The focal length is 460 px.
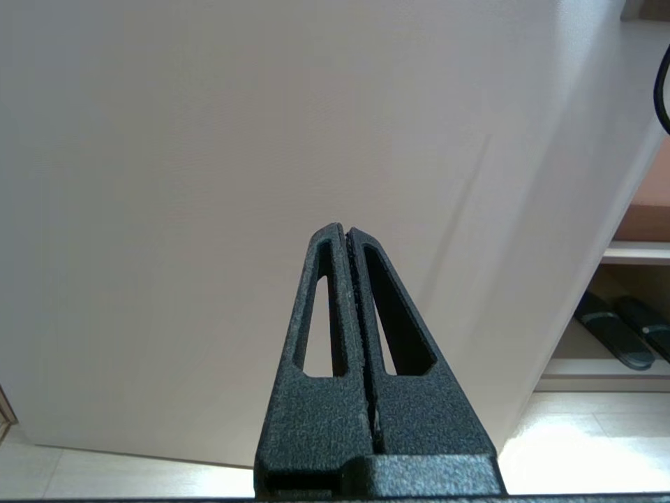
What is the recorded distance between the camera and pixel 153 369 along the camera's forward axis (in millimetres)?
739

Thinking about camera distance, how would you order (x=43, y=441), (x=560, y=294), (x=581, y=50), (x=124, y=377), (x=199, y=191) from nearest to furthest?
1. (x=581, y=50)
2. (x=199, y=191)
3. (x=560, y=294)
4. (x=124, y=377)
5. (x=43, y=441)

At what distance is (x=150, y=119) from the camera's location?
506 millimetres

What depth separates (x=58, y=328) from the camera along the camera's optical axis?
694mm

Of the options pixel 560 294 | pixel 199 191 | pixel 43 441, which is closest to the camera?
pixel 199 191

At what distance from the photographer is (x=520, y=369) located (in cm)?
72.1

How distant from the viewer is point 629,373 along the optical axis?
1.166 meters

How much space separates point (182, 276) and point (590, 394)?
1046 millimetres

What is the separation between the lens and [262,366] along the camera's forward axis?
729mm

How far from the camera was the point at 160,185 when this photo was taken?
0.553 meters

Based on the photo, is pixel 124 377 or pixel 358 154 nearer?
pixel 358 154

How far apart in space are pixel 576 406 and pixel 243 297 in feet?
2.979

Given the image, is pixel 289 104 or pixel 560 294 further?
pixel 560 294

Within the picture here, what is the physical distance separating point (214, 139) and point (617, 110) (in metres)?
0.437

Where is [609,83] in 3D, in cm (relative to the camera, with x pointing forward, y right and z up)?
(48.4, 28.0, 17.2)

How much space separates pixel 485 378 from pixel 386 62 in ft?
1.670

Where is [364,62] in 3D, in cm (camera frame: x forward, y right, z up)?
(47.4, 3.0, 19.5)

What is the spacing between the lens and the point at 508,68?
0.478 m

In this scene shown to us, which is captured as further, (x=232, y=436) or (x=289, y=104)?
(x=232, y=436)

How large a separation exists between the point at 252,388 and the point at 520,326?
1.425ft

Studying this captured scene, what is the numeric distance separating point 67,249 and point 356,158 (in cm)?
41.9

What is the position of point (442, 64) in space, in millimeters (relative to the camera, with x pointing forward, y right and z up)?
(476, 109, 191)

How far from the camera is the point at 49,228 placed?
1.939ft
